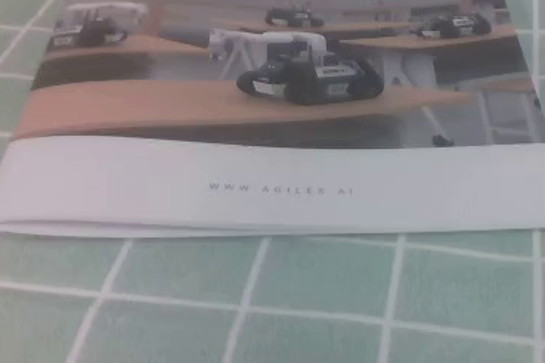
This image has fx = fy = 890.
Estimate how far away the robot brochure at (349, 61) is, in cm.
38.2
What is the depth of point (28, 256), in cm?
30.4
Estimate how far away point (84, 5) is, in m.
0.413
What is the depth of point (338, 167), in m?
0.336
